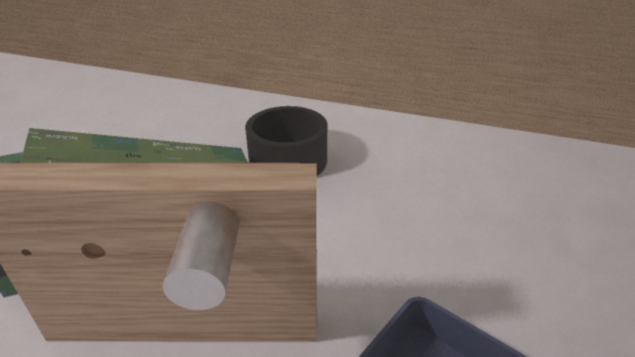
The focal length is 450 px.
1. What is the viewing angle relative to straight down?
54 deg
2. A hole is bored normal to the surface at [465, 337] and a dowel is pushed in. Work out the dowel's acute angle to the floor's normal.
90 deg
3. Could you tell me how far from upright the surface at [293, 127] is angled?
0 deg
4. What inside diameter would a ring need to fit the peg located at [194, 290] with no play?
1.2 inches
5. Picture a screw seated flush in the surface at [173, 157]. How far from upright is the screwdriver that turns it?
19 deg
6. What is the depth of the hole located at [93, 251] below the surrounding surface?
0.2 inches
